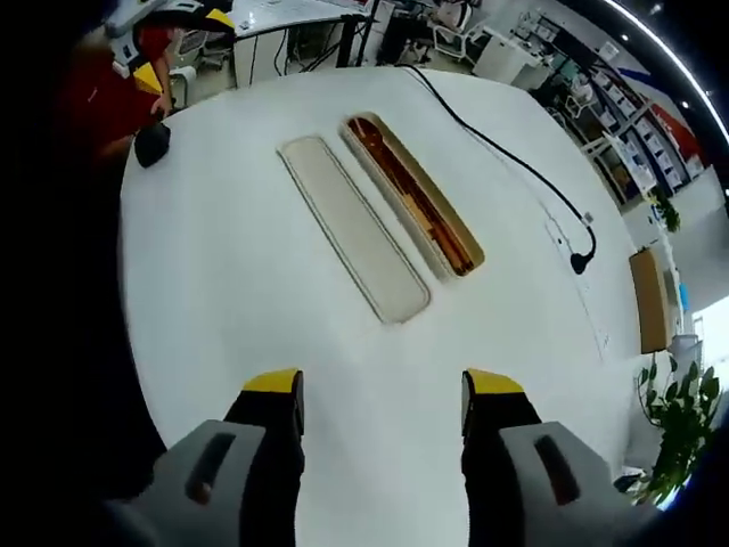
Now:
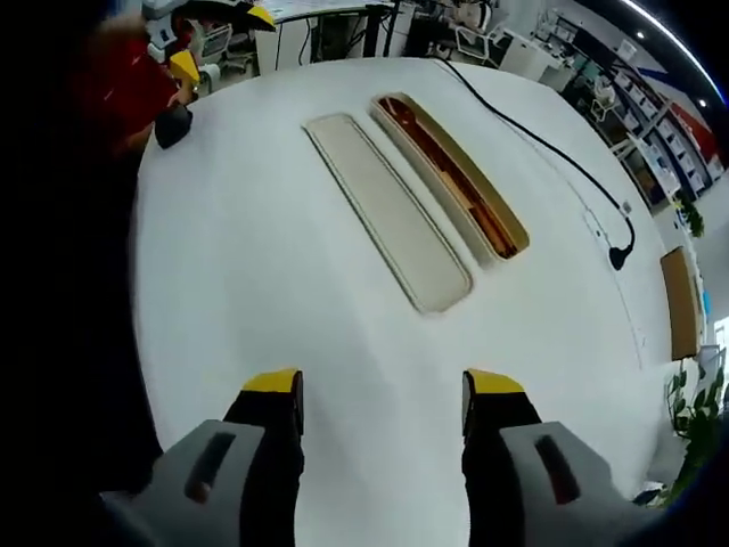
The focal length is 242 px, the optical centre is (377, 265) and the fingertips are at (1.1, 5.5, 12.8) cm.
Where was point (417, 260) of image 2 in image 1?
[381, 277]
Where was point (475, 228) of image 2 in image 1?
[433, 248]
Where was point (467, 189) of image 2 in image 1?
[428, 210]
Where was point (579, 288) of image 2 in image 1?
[535, 295]
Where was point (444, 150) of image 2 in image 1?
[409, 172]
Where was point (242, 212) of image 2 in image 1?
[223, 236]
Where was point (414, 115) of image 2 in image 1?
[381, 137]
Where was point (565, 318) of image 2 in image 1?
[521, 323]
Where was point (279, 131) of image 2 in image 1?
[254, 151]
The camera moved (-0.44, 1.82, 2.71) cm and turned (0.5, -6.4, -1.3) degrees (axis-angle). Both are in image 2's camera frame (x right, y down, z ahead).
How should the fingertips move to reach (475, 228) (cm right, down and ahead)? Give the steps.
Same point in image 1: (433, 248)
Lens distortion: too large to triangulate
Depth ≈ 18.7 cm
Right of the camera ≈ 8.1 cm
Down from the camera ≈ -3.1 cm
Offset = (right, down, depth) - fingertips = (8.1, -3.1, 18.7) - (1.1, 5.5, 12.8) = (7.0, -8.6, 5.9) cm
Between the fingers? no
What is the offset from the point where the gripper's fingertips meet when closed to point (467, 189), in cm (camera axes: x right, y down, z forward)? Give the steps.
Same point in image 1: (428, 210)
Lens distortion: too large to triangulate
Depth ≈ 21.3 cm
Right of the camera ≈ 8.7 cm
Down from the camera ≈ -7.3 cm
Offset = (right, down, depth) - fingertips = (8.7, -7.3, 21.3) - (1.1, 5.5, 12.8) = (7.6, -12.8, 8.5) cm
Between the fingers? no
